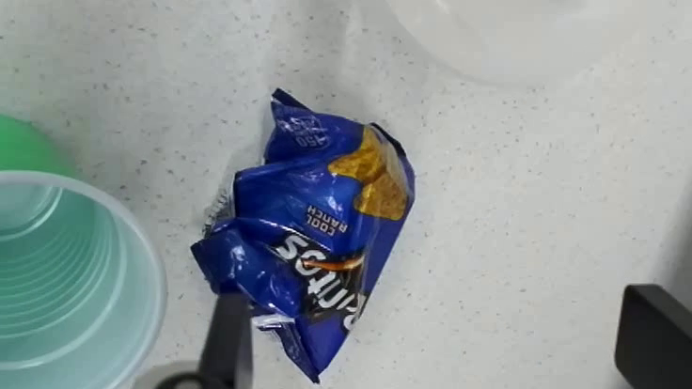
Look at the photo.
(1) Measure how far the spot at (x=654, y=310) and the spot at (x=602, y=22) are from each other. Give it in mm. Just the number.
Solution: 305
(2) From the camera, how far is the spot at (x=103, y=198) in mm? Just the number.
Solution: 196
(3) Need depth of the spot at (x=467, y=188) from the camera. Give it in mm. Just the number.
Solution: 435
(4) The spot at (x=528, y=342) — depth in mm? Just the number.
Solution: 527
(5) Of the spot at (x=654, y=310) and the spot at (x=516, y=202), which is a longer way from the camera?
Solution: spot at (x=516, y=202)
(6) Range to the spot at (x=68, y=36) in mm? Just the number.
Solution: 291
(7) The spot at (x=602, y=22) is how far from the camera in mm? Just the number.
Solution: 415
